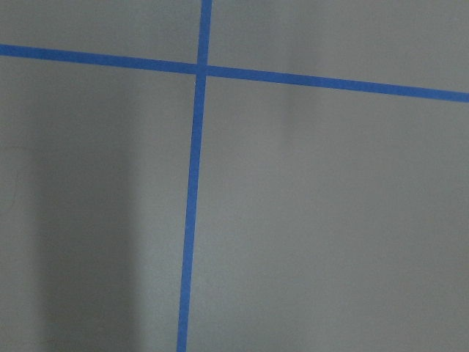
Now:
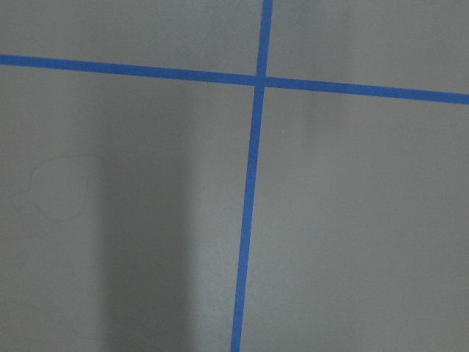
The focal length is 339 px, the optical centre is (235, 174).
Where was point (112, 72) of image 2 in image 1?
[41, 57]
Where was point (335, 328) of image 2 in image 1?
[281, 317]
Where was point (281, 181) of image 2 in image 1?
[225, 172]
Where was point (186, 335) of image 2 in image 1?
[130, 332]
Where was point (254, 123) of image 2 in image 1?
[196, 113]
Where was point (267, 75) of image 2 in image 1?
[208, 63]
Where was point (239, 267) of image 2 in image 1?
[183, 260]
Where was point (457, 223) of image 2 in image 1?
[395, 210]
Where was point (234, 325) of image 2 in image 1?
[180, 320]
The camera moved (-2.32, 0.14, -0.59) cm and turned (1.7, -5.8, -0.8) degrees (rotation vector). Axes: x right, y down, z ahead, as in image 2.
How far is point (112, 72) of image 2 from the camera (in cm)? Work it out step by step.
Match in image 1: (41, 57)
Lens distortion: small
Corrected for the turn = (41, 57) rotated by (-1.7, 5.8, 0.8) degrees = (87, 71)
Disparity in x = 87 - 112 = -25 px
Pixels from centre = 87 - 235 = -148 px
Depth = (focal length × move right - pixels from centre × move ahead) / disparity = (339 × (-2.32) - (-148) × (-0.59)) / (-25) = (-786.48 - 87.32) / (-25) = -873.8 / (-25) = 35.0 cm
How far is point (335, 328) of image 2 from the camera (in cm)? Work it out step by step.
Match in image 1: (281, 317)
Lens distortion: small
Corrected for the turn = (281, 317) rotated by (-1.7, 5.8, 0.8) degrees = (315, 333)
Disparity in x = 315 - 335 = -20 px
Pixels from centre = 315 - 235 = 80 px
Depth = (focal length × move right - pixels from centre × move ahead) / disparity = (339 × (-2.32) - 80 × (-0.59)) / (-20) = (-786.48 - (-47.2)) / (-20) = -739.28 / (-20) = 37.0 cm
